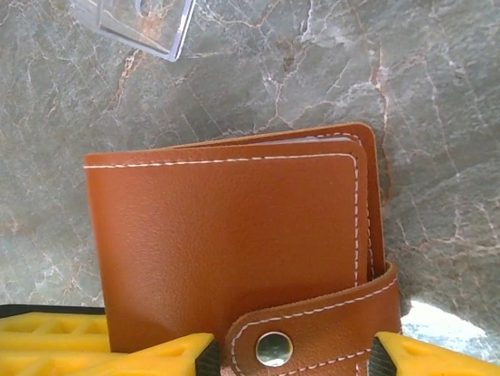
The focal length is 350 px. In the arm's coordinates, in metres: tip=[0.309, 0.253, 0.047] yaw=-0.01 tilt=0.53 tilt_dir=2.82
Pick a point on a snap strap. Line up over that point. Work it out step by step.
Snap strap: pixel (307, 334)
Where the gripper would land: (294, 347)
Gap right in the picture ≈ 0.004 m
Gap up in the picture ≈ 0.005 m
Picture right, in the arm's axes = (cos(yaw), sin(yaw)) = (cos(-0.01), sin(-0.01)) = (1.000, -0.010)
Picture up, in the arm's axes = (-sin(yaw), cos(yaw)) = (0.010, 1.000)
Move = gap right · picture right + gap up · picture up = 0.004 · (1.000, -0.010) + 0.005 · (0.010, 1.000) = (0.004, 0.005) m
New position = tip + move = (0.309, 0.253) + (0.004, 0.005) = (0.313, 0.258) m
Distance to move = √(0.004² + 0.005²) = 0.006 m
Already lined up (within 0.02 m)? 0.006 < 0.02, so yes
